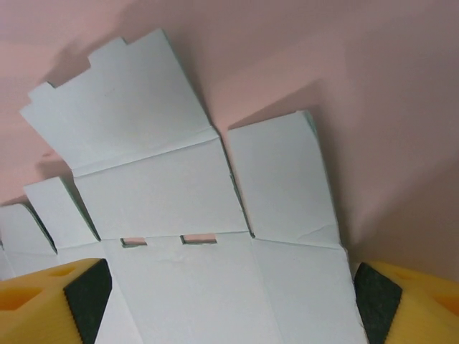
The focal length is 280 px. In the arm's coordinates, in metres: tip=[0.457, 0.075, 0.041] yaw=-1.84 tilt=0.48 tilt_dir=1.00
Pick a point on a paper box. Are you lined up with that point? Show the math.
Paper box: pixel (133, 132)
Where the gripper would land: (256, 240)
Error right in the picture ≈ -0.058 m
Error up in the picture ≈ 0.039 m
Picture right, in the arm's axes = (cos(yaw), sin(yaw)) = (cos(-1.84), sin(-1.84)) = (-0.266, -0.964)
Picture up, in the arm's axes = (-sin(yaw), cos(yaw)) = (0.964, -0.266)
Move = error right × picture right + error up × picture up = -0.058 × (-0.266, -0.964) + 0.039 × (0.964, -0.266) = (0.053, 0.046) m
Goal = tip + move = (0.457, 0.075) + (0.053, 0.046) = (0.510, 0.121) m
Distance to move = √(0.053² + 0.046²) = 0.070 m
Lined up (within 0.02 m)? 0.070 ≥ 0.02, so no
